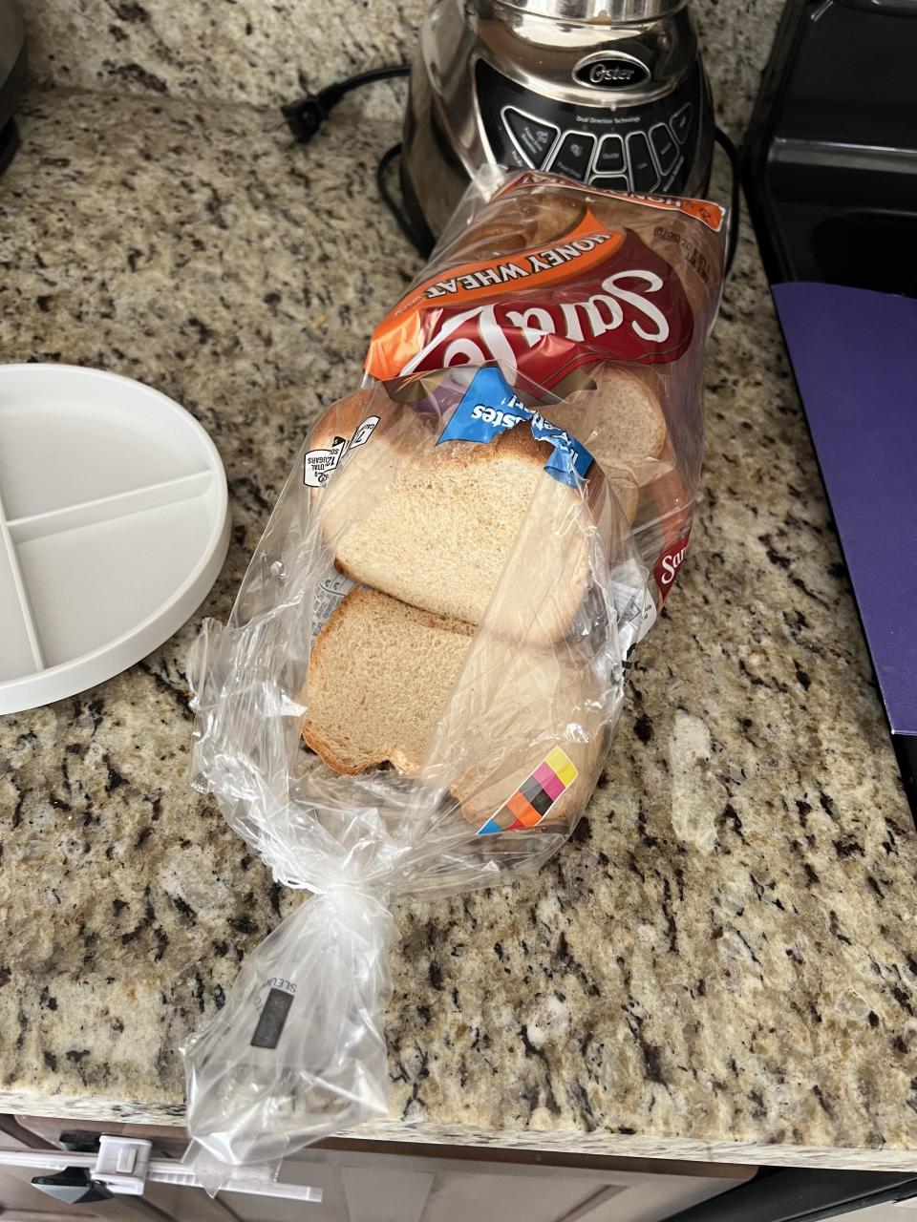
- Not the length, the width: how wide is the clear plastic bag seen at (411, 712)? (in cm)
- Roughly 15.9 cm.
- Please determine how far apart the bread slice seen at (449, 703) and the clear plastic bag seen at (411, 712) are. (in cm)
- Straight line: 3.3 cm.
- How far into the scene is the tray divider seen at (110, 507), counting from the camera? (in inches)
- Somewhere near 24.4 in.
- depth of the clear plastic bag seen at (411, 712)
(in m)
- Around 0.544 m.
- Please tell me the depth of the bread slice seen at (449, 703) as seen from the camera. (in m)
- Depth: 0.516 m.
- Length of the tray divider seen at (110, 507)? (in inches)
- It comes to about 3.6 in.
